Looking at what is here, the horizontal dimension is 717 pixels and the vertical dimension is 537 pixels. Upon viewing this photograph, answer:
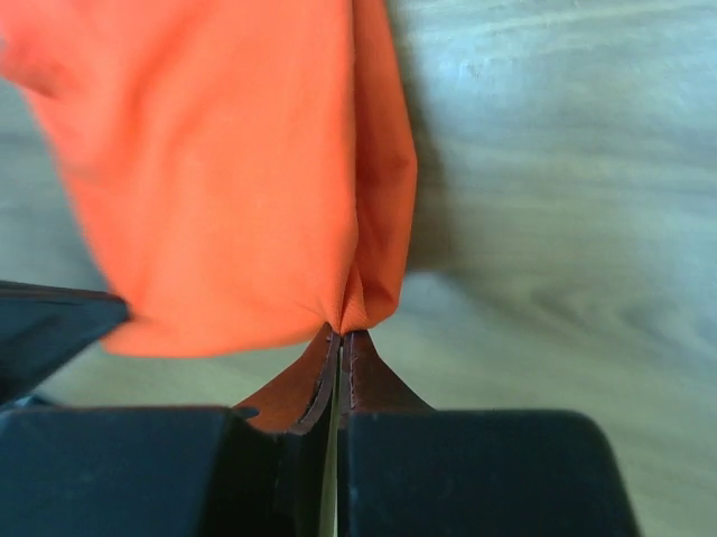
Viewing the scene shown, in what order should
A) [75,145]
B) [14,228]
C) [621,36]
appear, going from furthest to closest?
[14,228]
[75,145]
[621,36]

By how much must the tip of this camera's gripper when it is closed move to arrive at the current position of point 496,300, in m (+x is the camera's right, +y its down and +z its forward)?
(0.058, -0.008, 0.021)

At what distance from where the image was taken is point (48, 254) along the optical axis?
30.5cm

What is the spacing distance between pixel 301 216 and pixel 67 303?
0.153 metres

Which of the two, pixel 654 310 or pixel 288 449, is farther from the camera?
pixel 654 310

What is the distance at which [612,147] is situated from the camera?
0.137 meters

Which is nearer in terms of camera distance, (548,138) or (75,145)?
(548,138)

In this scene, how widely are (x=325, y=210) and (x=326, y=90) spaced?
4.4 cm

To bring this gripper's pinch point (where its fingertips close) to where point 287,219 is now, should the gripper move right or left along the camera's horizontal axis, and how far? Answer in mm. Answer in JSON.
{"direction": "left", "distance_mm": 27}

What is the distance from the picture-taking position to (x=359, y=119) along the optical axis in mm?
163

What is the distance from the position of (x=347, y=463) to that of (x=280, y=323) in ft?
0.607

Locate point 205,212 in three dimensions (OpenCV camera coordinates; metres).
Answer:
(-0.076, -0.029, 0.217)

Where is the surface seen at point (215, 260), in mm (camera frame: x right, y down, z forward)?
(-73, -6, 223)

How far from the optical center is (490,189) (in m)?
0.158

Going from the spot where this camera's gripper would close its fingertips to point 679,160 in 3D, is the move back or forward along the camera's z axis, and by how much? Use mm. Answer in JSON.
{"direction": "back", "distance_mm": 19}

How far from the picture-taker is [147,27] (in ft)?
0.637

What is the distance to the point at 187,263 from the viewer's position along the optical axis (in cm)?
23.2

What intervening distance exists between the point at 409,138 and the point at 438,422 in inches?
5.62

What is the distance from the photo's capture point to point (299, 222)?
0.609 ft

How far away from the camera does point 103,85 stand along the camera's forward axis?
22.0cm

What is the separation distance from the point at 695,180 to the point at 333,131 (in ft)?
0.384

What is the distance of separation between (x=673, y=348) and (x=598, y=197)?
0.057 meters

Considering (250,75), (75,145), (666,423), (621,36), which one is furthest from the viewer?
(75,145)

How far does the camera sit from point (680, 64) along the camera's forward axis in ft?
0.406

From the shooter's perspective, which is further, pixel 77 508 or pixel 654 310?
pixel 654 310

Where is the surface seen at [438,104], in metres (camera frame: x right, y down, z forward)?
(0.028, -0.060, 0.157)

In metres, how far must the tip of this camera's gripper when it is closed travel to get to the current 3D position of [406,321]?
0.049
